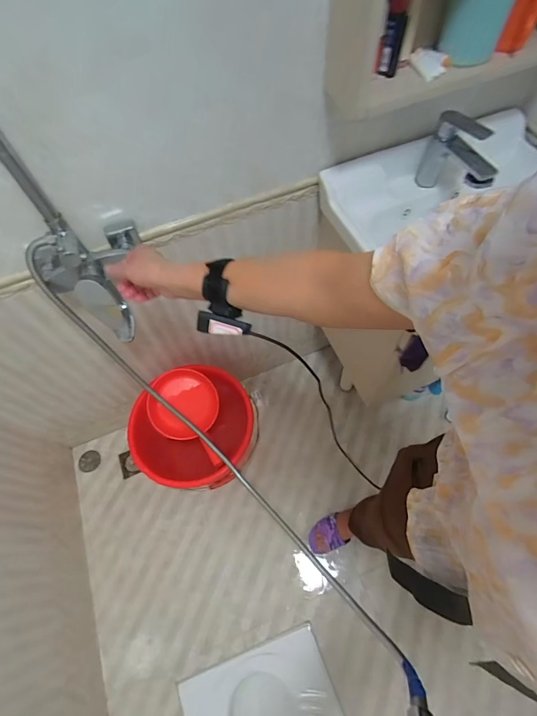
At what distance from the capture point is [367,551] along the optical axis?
115.9 centimetres

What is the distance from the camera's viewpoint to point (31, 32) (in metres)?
0.429

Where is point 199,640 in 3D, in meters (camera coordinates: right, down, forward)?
(-0.217, 0.887, 1.120)

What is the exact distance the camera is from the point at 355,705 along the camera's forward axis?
100.8cm

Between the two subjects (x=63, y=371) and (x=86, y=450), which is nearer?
(x=63, y=371)

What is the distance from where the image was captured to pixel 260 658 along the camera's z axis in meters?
1.086

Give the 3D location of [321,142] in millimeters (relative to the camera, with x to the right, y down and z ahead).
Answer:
(110, -449, 742)

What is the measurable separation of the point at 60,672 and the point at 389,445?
119.3cm

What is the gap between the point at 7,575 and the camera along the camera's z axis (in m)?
0.893

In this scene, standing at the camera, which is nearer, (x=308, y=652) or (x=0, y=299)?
(x=0, y=299)

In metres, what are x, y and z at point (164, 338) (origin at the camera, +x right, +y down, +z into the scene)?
(-0.309, -0.057, 1.058)

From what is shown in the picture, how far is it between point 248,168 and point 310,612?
1251 millimetres

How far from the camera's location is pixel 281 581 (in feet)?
3.786

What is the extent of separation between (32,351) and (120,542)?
0.761 meters

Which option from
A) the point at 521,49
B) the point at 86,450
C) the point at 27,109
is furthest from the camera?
the point at 86,450

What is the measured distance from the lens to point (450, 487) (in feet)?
1.186

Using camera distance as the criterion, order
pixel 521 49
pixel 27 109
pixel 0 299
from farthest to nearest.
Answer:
pixel 0 299, pixel 521 49, pixel 27 109

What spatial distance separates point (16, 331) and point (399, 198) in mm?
921

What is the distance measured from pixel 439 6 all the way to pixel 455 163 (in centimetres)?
26.4

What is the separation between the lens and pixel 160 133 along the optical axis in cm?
61.2

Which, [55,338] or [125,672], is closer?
[55,338]

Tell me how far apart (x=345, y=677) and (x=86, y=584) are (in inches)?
34.08

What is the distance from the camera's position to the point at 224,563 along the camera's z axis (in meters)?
1.190
